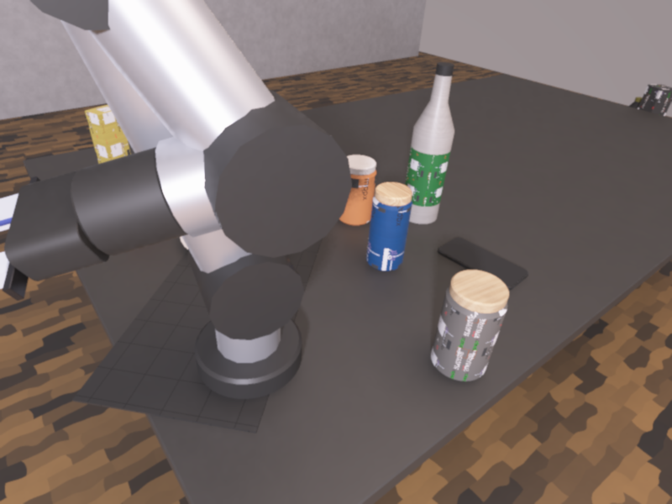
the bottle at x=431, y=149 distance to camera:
83 cm
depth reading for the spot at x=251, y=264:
45 cm
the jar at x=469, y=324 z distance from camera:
53 cm
